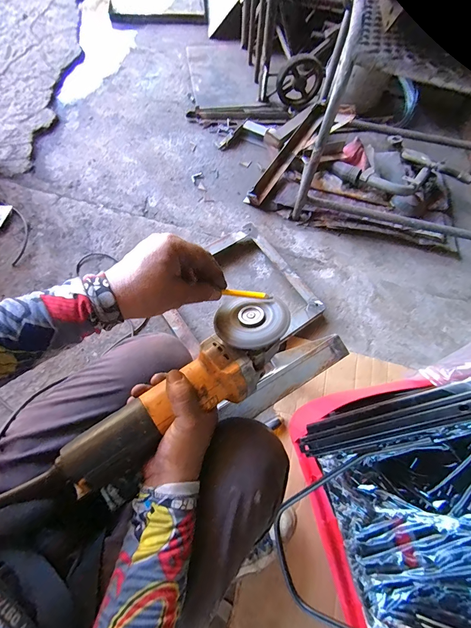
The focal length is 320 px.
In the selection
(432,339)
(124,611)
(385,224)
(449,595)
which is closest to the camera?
(124,611)

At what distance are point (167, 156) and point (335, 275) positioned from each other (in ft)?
2.458

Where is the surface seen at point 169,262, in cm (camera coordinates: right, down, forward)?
(-6.2, -4.9, 30.1)

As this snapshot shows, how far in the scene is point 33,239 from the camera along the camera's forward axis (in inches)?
37.85

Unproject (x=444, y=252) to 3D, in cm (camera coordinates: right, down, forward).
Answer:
(73.1, -21.4, 111.4)

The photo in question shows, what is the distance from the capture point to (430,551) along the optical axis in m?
0.525

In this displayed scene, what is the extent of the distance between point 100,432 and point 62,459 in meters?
0.039

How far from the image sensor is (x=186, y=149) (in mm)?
1204

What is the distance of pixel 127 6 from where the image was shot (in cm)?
155.9

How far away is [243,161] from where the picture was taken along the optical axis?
1.194 m

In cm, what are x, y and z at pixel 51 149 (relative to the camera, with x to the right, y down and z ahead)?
(-66.7, -59.5, 115.3)

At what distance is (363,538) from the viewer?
0.588 meters

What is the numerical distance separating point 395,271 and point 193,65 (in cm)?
126.3

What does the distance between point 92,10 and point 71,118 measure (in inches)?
30.67

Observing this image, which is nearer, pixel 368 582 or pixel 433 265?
pixel 368 582

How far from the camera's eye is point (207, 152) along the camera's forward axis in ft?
3.949

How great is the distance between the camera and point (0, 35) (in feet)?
4.536

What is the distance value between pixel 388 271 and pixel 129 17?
5.754 ft

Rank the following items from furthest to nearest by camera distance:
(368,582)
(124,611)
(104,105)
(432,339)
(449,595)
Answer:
(104,105)
(432,339)
(368,582)
(449,595)
(124,611)

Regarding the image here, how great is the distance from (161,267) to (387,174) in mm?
1119

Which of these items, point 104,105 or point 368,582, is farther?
point 104,105

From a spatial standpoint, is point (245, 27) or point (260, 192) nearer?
point (260, 192)

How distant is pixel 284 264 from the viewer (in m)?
0.956
